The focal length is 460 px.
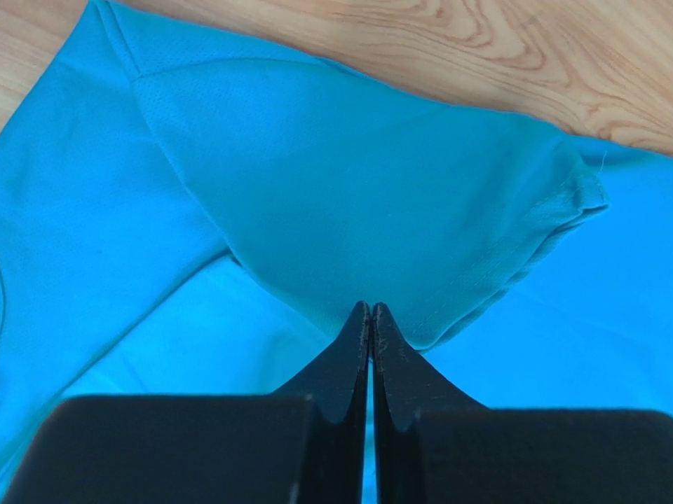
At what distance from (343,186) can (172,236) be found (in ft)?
0.268

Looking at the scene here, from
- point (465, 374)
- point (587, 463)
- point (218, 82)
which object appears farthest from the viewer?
point (465, 374)

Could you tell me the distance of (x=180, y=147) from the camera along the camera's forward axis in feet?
0.651

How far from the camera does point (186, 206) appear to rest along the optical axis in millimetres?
210

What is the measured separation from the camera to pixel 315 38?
0.638ft

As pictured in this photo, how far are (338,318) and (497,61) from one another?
145 mm

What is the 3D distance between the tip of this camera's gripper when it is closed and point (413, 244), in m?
0.088

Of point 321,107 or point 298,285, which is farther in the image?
point 298,285

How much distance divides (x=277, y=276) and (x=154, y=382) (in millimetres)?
84

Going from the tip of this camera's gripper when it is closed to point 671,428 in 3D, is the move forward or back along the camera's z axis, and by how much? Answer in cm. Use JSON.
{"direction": "back", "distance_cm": 11.9}

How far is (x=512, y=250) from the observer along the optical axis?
0.235 m

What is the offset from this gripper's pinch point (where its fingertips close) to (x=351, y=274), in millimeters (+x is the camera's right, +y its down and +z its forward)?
(-4, -9, 79)

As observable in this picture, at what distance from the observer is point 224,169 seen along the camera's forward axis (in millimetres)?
205

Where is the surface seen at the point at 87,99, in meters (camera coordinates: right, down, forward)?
(-0.100, -0.062, 0.192)

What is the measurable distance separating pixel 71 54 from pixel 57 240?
0.256 ft

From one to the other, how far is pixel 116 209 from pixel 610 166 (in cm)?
24.3

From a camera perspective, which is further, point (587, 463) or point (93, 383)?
point (93, 383)

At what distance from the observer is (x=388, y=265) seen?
229 millimetres

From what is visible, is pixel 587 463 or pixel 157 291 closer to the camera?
pixel 587 463

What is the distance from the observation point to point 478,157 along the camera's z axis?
0.217 m

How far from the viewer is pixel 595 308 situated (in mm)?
262

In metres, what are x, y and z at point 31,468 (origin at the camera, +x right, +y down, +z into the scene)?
(-0.020, 0.015, 0.032)

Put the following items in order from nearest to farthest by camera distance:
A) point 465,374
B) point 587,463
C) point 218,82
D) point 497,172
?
point 587,463 → point 218,82 → point 497,172 → point 465,374

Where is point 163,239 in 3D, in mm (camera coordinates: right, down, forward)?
(-78, -6, 214)

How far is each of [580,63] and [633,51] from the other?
0.096ft

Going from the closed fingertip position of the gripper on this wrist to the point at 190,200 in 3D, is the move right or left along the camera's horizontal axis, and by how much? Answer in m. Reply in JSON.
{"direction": "left", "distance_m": 0.076}

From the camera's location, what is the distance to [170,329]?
22.8 centimetres
